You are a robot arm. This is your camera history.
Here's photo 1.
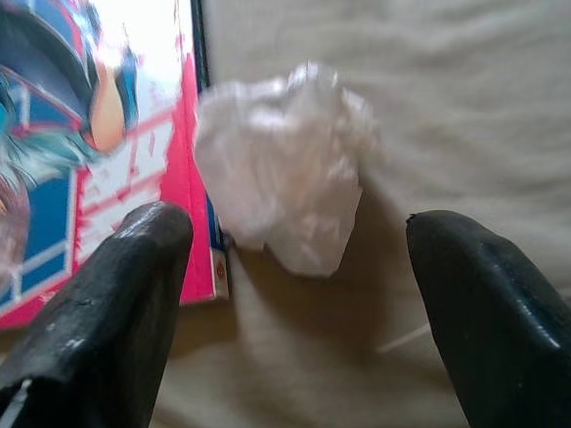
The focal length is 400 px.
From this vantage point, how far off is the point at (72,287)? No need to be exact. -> 0.06 meters
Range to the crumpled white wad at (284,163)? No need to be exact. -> 0.12 meters
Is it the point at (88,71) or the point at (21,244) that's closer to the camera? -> the point at (21,244)
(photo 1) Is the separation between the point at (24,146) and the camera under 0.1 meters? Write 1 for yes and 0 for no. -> 0
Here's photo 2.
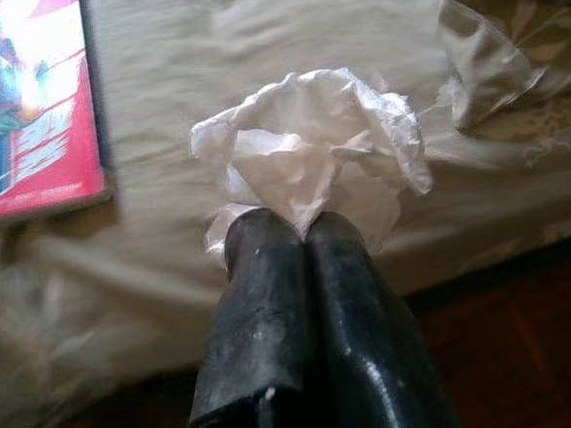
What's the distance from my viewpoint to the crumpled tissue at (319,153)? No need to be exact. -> 0.10 meters
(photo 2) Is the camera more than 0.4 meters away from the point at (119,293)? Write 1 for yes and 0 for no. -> 0
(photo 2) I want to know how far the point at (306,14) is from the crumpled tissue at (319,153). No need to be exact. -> 0.25 meters
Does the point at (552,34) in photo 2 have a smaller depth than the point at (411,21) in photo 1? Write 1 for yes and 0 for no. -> 0
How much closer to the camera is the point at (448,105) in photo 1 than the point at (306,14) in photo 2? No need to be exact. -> 0.14 meters
